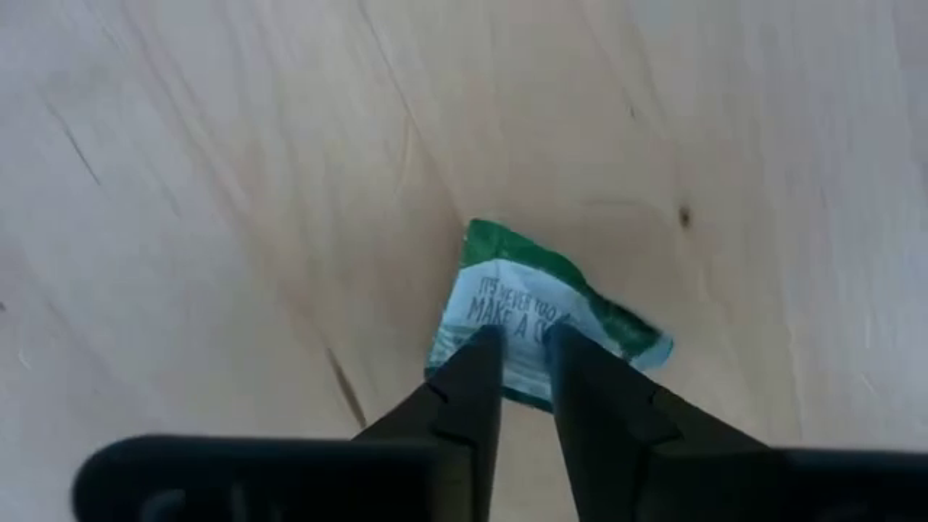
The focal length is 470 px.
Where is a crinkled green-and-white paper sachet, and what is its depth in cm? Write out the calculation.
Location: (545, 313)
Opposite edges: (449, 295), (664, 360)
Size in the image = sqrt((664 - 449)^2 + (360 - 295)^2) = 225 px
Real size: about 5.1 cm
Depth = focal length * real size / size in the image = 470 * 5.1 / 225 = 10.7 cm
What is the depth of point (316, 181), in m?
0.095
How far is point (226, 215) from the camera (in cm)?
9.6
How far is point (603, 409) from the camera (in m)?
0.070
